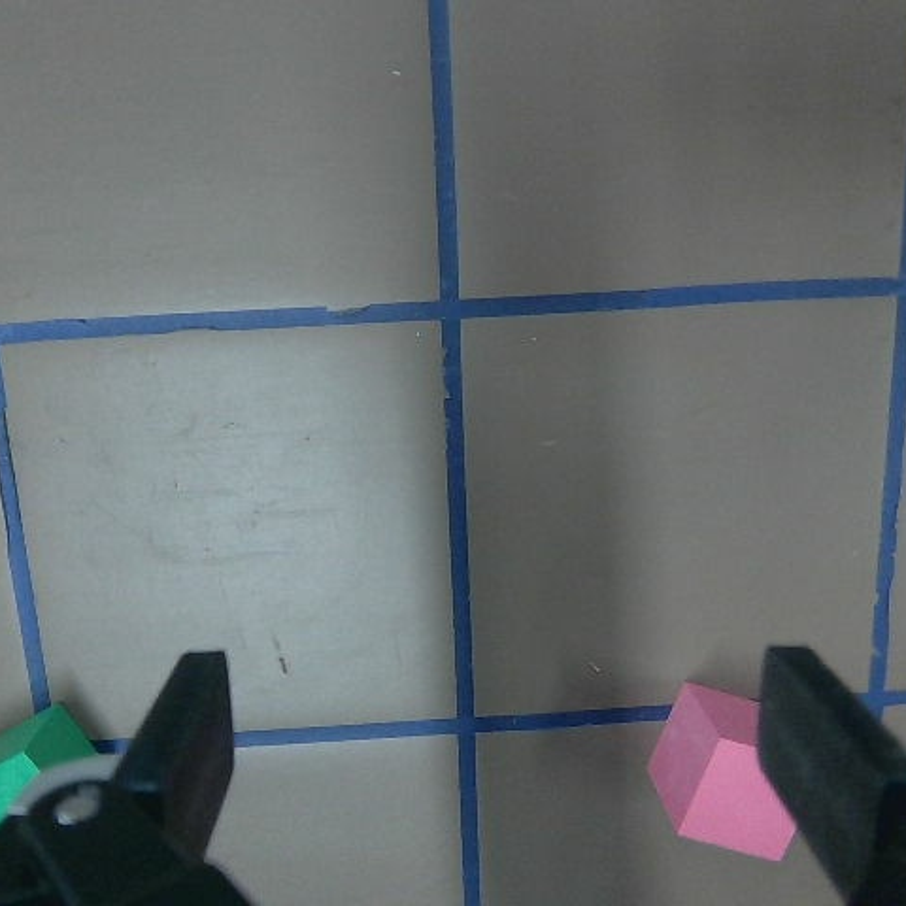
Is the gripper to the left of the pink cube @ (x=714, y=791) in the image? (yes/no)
Yes
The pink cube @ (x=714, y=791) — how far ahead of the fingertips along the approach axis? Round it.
~0.27m
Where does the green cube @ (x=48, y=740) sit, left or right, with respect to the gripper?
Left
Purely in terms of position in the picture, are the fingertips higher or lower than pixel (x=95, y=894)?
Higher
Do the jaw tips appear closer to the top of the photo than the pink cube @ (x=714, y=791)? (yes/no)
Yes
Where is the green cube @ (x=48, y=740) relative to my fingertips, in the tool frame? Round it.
Left by 0.22m, down by 0.18m, forward by 0.28m
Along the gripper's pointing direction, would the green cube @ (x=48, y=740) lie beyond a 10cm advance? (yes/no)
Yes
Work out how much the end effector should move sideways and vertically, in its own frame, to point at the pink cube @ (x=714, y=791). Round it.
Right by 0.13m, down by 0.20m
